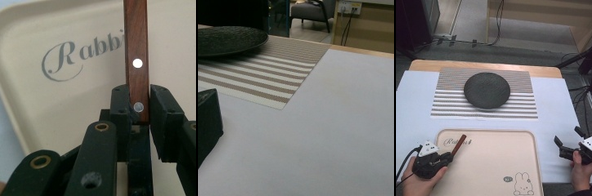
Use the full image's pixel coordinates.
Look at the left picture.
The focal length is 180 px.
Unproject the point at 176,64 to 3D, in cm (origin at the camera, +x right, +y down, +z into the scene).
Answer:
(7.1, -3.0, 15.4)

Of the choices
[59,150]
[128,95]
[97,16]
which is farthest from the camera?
[97,16]

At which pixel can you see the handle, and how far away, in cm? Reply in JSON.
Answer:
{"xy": [136, 49], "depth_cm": 9.8}

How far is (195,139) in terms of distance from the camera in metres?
0.061

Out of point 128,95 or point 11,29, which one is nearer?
point 128,95

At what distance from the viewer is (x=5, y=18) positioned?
0.450 ft

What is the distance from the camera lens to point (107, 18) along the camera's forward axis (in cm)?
16.2

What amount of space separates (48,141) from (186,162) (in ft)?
0.270

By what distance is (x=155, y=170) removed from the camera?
0.384 feet

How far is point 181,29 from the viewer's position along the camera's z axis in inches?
6.79

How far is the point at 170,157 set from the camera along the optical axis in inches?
3.04

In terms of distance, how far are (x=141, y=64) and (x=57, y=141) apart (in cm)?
7.1

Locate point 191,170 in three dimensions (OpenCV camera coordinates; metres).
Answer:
(0.035, 0.027, 0.062)

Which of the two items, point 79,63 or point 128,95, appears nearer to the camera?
point 128,95

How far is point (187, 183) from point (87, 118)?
75mm

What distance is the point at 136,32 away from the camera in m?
0.098

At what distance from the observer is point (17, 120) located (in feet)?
0.353
